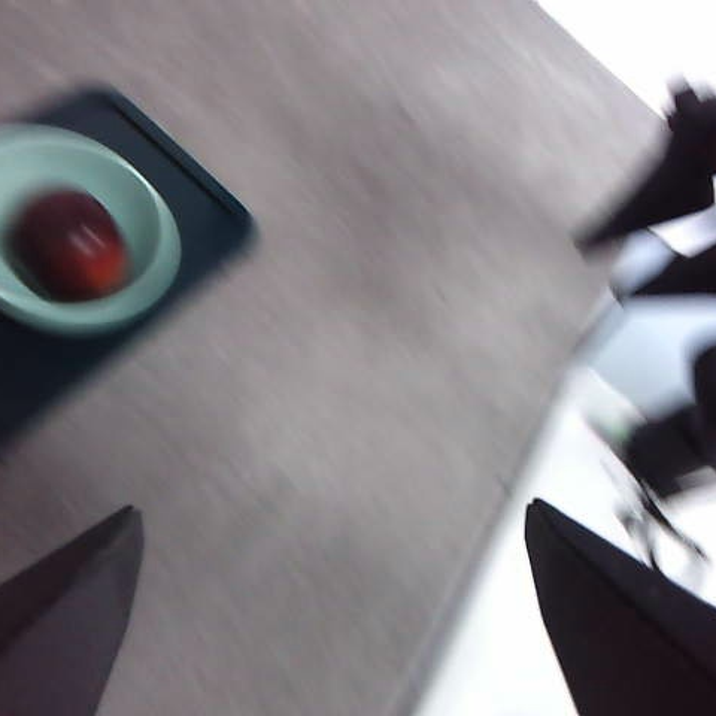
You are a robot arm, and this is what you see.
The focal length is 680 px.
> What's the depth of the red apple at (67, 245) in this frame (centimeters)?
37.9 centimeters
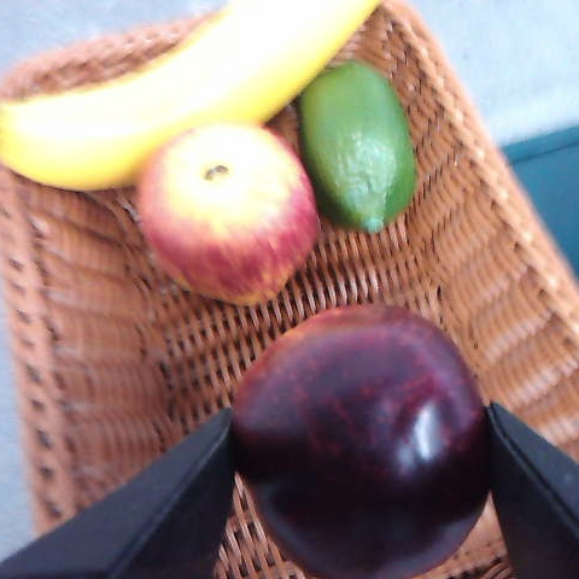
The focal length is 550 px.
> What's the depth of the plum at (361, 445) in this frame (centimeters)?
9.3 centimeters
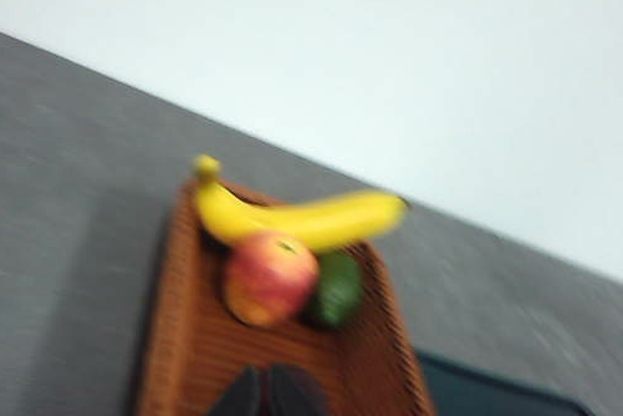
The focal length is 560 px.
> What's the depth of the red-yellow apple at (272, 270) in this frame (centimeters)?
41.3 centimeters
